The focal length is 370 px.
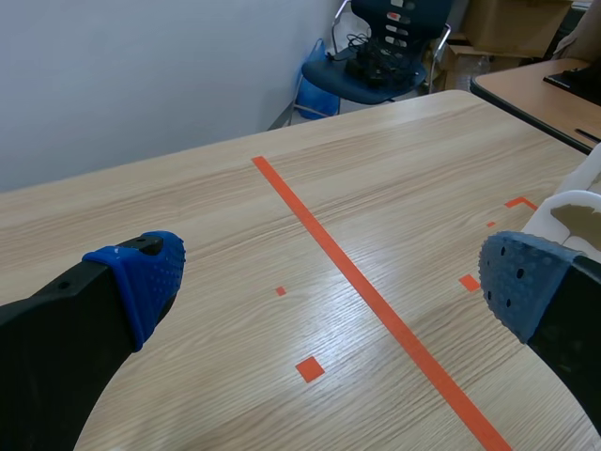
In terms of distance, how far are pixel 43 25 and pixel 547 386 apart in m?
0.951

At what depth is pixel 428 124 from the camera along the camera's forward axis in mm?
680

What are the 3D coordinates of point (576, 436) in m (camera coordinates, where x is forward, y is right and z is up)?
(0.312, 0.233, -0.174)

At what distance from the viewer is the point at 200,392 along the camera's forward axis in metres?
0.314

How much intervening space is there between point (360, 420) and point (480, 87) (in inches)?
30.43

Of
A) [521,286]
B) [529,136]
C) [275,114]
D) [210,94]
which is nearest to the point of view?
[521,286]

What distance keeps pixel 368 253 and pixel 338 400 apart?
0.180 meters

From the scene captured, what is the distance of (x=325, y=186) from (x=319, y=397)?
0.296 meters

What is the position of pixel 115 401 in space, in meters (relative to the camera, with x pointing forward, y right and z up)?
(0.303, -0.155, -0.140)

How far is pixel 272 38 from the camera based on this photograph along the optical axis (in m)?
1.500

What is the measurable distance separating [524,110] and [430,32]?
99.8 centimetres

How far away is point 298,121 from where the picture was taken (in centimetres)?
207.8

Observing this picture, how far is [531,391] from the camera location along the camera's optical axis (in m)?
0.337

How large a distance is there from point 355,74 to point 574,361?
1639mm

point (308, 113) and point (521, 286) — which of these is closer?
point (521, 286)

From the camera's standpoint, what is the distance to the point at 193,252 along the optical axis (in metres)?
0.423

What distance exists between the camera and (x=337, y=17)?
184.0 cm

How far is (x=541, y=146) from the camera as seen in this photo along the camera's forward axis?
2.161 ft

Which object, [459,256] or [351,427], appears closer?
[351,427]

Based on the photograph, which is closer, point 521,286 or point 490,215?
point 521,286

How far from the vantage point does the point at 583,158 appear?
642 mm

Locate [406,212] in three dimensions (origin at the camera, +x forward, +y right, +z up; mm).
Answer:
(500, 139, 27)

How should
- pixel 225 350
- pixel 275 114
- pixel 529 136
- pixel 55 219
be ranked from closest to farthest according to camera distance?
1. pixel 225 350
2. pixel 55 219
3. pixel 529 136
4. pixel 275 114
